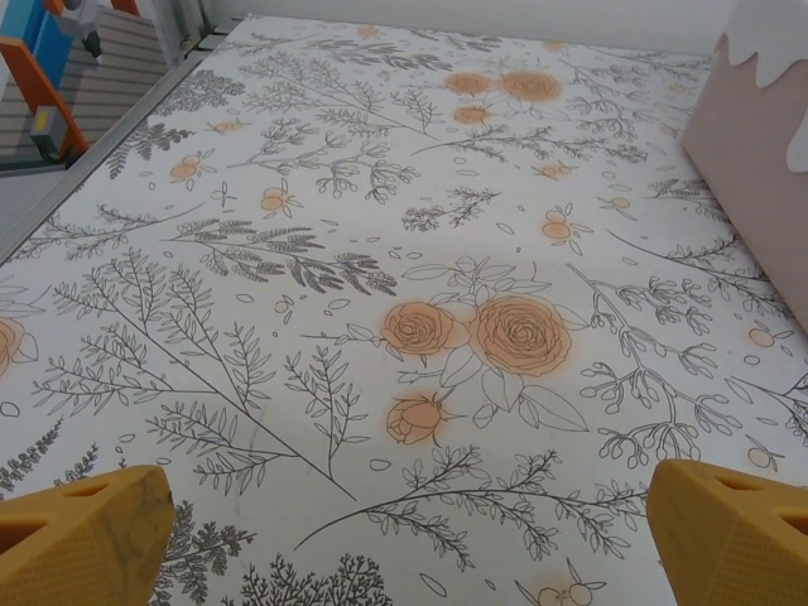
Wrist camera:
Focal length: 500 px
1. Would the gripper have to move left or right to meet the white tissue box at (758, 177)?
right
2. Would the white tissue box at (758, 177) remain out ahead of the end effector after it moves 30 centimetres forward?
nope
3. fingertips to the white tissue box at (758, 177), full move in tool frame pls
15.3 centimetres to the right, then 2.9 centimetres up, then 15.0 centimetres forward
